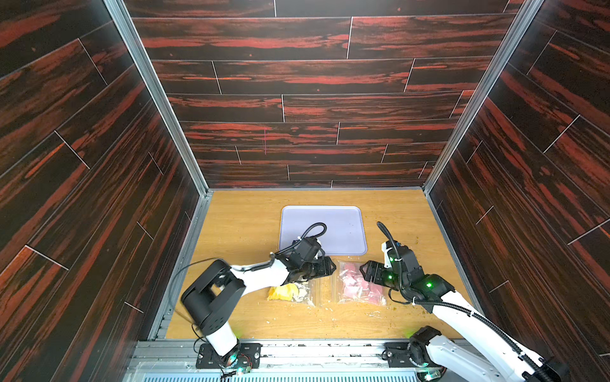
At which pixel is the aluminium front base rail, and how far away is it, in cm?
(286, 360), 75.6 cm
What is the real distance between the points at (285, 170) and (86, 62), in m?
0.735
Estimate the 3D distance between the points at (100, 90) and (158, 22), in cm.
28.1
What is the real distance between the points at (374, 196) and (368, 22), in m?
0.717
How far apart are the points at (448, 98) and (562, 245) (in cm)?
59.4
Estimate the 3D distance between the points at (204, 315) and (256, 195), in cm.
80.8
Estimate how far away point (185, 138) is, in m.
1.018
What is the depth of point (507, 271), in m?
0.763
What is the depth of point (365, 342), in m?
0.787
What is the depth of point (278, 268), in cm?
61.5
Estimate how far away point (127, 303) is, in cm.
73.1
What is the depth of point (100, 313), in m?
0.633
